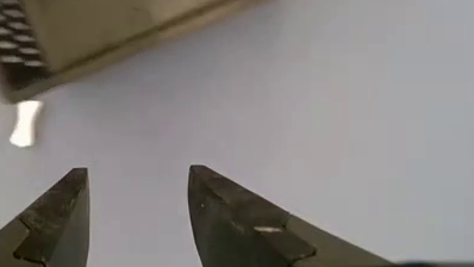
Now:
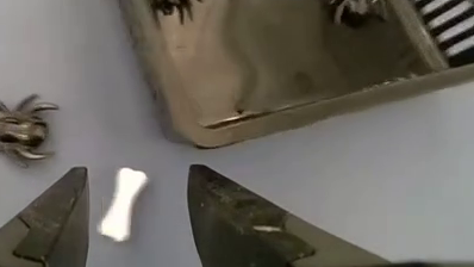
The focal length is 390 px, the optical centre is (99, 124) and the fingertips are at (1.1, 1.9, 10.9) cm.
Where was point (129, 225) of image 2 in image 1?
[33, 135]
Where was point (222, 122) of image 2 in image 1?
[73, 62]
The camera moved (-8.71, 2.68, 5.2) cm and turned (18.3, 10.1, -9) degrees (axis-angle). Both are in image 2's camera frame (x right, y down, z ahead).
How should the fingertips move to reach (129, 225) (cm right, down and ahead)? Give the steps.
In image 1: (33, 135)
Lens distortion: small
Corrected for the turn = (33, 135) rotated by (-18.3, -10.1, 9) degrees = (-59, 251)
Disparity in x = -59 - 129 = -188 px
Pixels from centre = -59 - 99 = -158 px
Depth = (focal length * move right - pixels from centre * move ahead) / disparity = (390 * (-8.71) - (-158) * 5.2) / (-188) = (-3396.9 - (-821.6)) / (-188) = -2575.3 / (-188) = 13.7 cm
Right of the camera = (x - centre x) * depth / focal length = (129 - 99) * 13.7 / 390 = 1.1 cm
Down from the camera = (y - centre y) * depth / focal length = (225 - 124) * 13.7 / 390 = 3.5 cm
From the fingertips = (right, down, depth) - fingertips = (1.1, 3.5, 13.7) - (1.1, 1.9, 10.9) = (0.0, 1.6, 2.8) cm
Is that point where the fingertips would close? no
